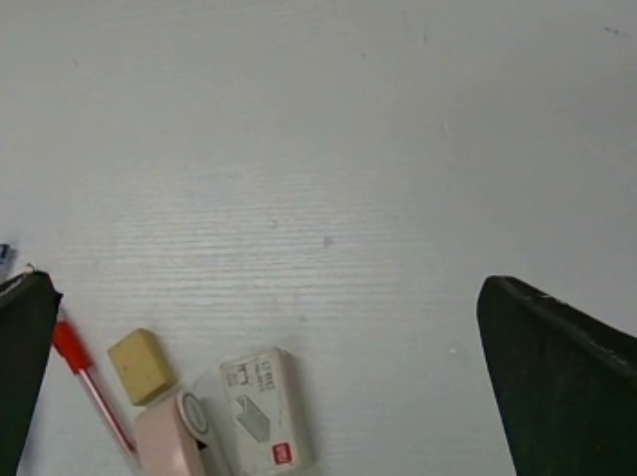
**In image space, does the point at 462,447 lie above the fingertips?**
no

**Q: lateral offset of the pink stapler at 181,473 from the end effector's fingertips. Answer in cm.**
4 cm left

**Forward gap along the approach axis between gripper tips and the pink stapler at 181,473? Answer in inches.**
1 in

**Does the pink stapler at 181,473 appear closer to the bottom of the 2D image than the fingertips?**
yes

